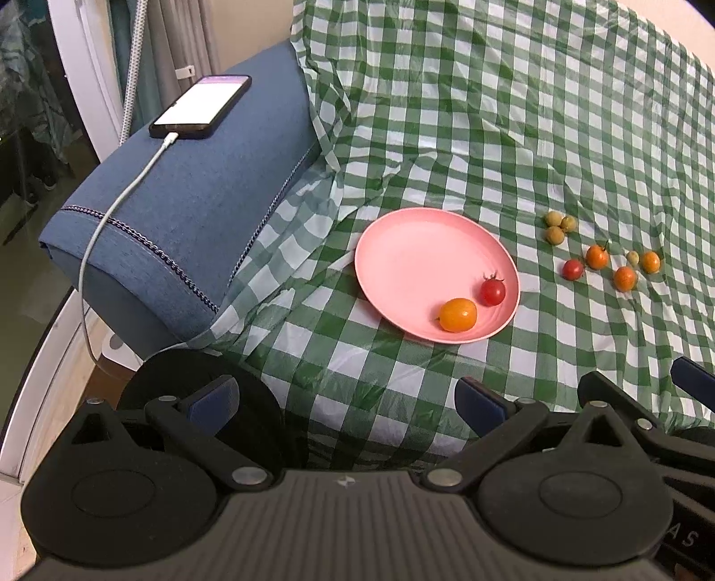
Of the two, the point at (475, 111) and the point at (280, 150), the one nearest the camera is the point at (280, 150).
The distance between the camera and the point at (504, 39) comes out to 0.448m.
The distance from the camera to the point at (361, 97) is 0.545m.
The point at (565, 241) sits 0.435m from the camera.
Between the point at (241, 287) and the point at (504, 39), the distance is 0.654m.
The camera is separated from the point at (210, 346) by 0.290m.
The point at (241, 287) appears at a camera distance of 0.312m.
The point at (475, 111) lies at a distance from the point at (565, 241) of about 0.284m.
